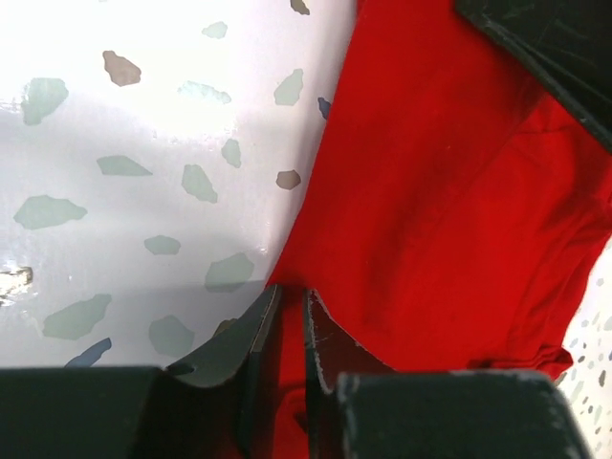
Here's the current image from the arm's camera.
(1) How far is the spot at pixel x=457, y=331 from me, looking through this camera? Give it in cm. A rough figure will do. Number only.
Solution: 20
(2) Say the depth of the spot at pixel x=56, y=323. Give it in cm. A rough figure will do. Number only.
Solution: 12
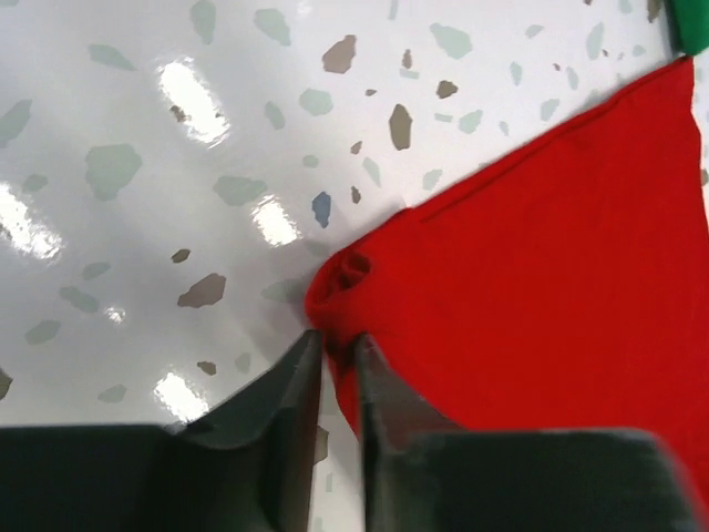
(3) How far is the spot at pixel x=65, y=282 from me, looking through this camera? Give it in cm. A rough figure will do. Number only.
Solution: 16
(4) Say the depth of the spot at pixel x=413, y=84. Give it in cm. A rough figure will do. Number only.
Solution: 21
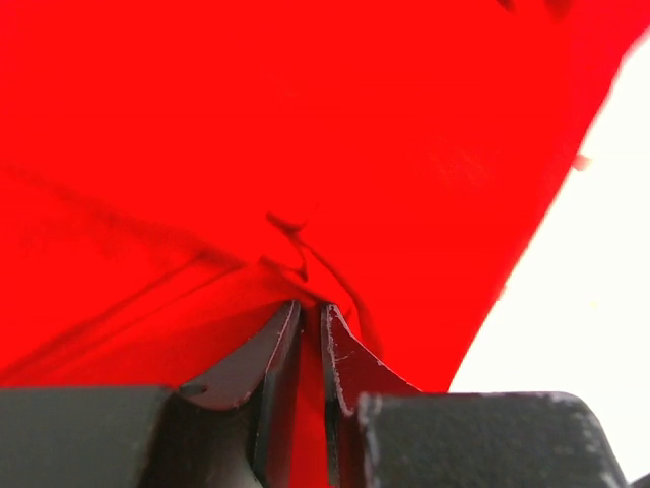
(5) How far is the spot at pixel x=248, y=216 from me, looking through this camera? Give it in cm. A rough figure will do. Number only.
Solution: 13
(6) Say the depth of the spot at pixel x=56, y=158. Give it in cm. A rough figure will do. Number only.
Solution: 11
